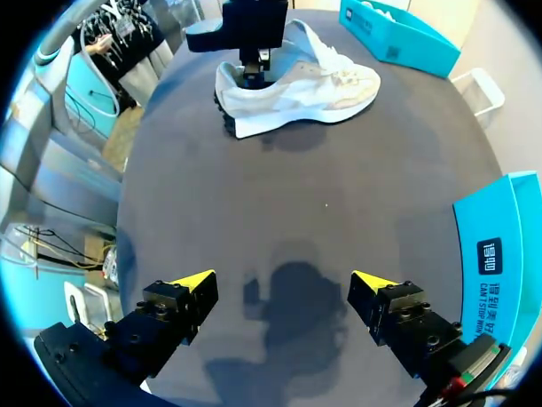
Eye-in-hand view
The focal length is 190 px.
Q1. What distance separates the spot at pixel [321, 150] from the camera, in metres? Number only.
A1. 0.271

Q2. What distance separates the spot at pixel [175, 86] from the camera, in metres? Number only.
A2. 0.386

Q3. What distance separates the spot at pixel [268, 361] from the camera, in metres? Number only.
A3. 0.195

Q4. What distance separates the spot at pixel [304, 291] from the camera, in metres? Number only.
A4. 0.219

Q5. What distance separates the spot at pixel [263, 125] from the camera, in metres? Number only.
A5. 0.280

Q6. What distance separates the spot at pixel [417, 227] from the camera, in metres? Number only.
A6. 0.217

